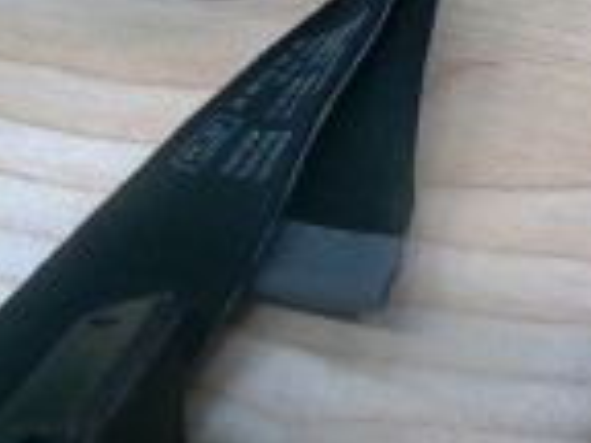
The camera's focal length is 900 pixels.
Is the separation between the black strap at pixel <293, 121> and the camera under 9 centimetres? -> No
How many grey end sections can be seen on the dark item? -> There is one grey end section.
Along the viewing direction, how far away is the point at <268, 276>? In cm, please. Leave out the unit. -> 12.0
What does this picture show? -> A dark, flat strap-like item with pale printed text and a grey end lies on a light wood-grain surface.
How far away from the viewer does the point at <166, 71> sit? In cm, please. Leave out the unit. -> 14.7
